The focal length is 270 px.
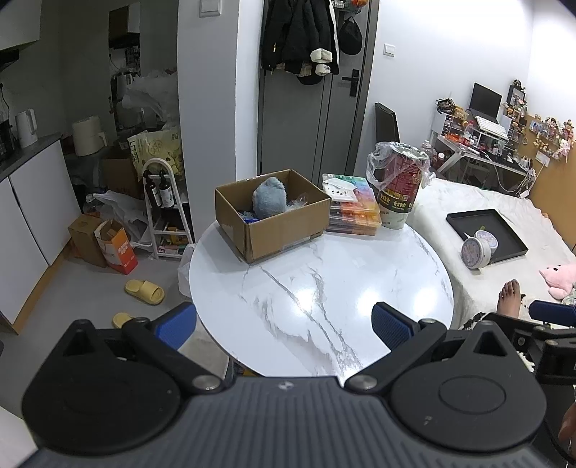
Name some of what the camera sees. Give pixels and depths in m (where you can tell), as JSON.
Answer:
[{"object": "open cardboard box", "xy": [284, 230], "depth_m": 0.521}, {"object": "plastic bag", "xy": [379, 163], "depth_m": 0.598}, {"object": "pink plush", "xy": [559, 275]}, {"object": "round white marble table", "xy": [324, 306], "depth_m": 0.459}, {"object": "grey-blue plush toy", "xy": [269, 197], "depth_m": 0.573}]

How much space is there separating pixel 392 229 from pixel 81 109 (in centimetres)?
236.4

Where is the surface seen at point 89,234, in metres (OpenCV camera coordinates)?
(-1.093, -0.036, 1.207)

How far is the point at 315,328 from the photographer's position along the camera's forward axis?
0.422 metres

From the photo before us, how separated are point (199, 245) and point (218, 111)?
0.700m

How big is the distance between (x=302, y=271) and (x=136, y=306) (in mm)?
1089

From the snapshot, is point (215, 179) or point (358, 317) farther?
point (215, 179)

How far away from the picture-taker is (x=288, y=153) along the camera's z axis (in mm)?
2075

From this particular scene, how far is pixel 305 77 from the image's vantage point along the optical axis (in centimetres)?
158.8

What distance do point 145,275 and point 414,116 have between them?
221.9cm

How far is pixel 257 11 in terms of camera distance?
3.670ft

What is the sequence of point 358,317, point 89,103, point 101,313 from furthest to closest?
point 89,103
point 101,313
point 358,317

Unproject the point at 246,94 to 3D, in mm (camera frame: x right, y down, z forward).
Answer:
(-198, -755, 1233)

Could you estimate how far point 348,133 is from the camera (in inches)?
76.24

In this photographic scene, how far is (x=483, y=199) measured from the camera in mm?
1432

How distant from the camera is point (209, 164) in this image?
1.146 metres

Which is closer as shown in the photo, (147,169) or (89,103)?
(147,169)

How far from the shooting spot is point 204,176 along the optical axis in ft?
3.890
